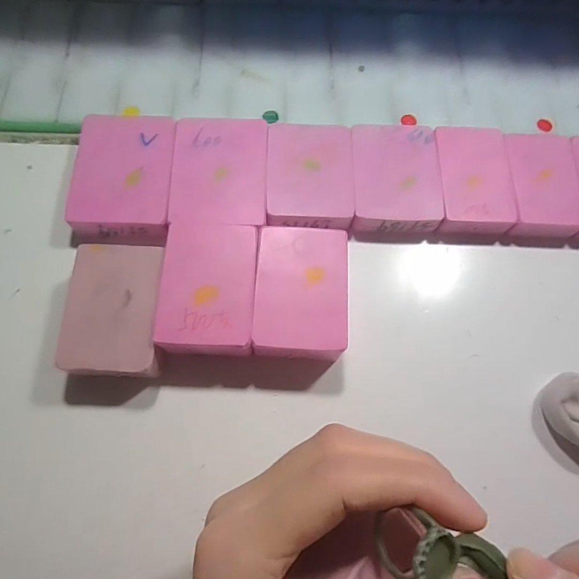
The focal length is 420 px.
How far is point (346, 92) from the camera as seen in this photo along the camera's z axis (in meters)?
0.295

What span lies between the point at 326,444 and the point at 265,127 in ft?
0.682

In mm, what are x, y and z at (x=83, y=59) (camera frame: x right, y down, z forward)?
(-147, -164, 298)

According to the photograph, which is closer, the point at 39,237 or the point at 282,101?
the point at 39,237

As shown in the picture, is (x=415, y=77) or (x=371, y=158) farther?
(x=415, y=77)

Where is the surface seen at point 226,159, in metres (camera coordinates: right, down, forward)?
(-0.039, -0.080, 0.258)

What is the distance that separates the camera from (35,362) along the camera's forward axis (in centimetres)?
23.4

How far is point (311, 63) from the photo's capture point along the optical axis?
0.303 meters

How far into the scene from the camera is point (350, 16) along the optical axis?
1.060ft

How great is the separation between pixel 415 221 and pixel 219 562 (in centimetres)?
20.7

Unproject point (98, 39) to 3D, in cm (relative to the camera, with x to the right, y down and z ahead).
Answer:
(-13.8, -18.1, 30.4)

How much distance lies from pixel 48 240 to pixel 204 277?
0.114 meters

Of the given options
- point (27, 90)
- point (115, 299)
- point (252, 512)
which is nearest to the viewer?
point (252, 512)

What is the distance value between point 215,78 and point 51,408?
0.776 feet

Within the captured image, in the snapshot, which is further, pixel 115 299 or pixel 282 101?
pixel 282 101

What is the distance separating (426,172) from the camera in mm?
265

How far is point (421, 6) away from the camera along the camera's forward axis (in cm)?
33.5

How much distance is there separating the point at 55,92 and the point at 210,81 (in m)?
0.105

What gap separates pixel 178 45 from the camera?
0.304 m

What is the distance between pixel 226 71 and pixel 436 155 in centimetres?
15.9

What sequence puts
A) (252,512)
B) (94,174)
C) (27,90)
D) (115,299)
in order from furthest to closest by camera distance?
(27,90) > (94,174) > (115,299) > (252,512)

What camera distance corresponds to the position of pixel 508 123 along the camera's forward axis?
11.54 inches

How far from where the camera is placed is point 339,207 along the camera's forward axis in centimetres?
25.5
